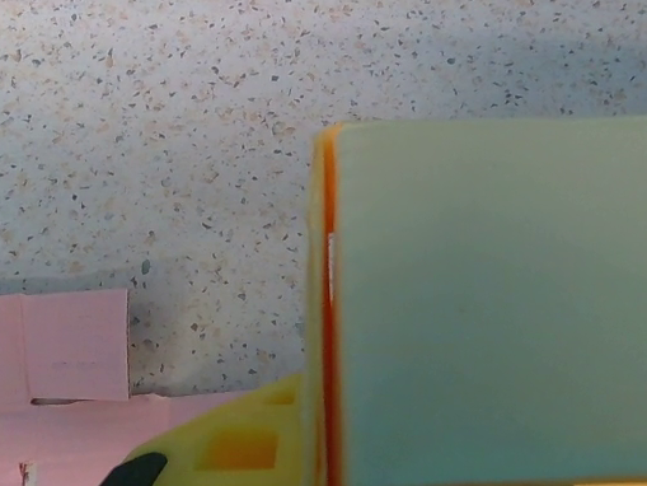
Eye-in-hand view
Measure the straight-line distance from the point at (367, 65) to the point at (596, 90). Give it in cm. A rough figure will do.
10 cm
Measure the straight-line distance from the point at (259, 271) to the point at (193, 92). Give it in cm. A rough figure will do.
8 cm
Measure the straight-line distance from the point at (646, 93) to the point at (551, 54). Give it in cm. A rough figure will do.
4 cm
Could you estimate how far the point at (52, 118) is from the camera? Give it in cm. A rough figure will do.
20 cm
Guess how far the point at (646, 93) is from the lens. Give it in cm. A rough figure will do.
20 cm
